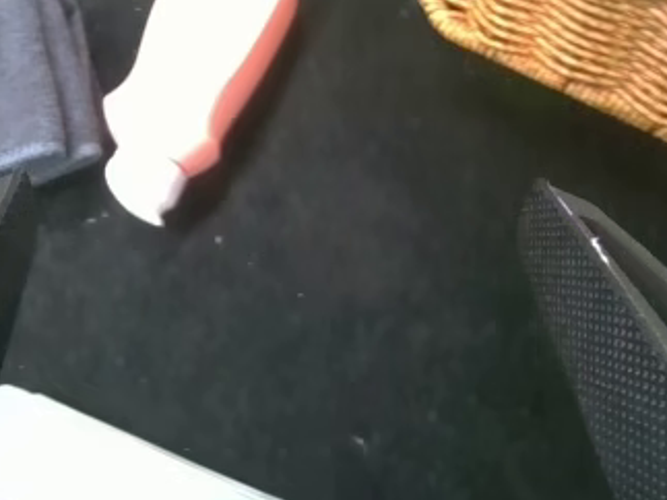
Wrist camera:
Would the spot at pixel 60,193 be more than 5 in from the camera in this shot? Answer yes or no.
Yes.
Where along the depth axis is the spot at pixel 535,348, counting from the camera in inches? Leave out the unit.
8.8
What's the depth to the spot at pixel 409,368 in inches? Leave out the unit.
8.9
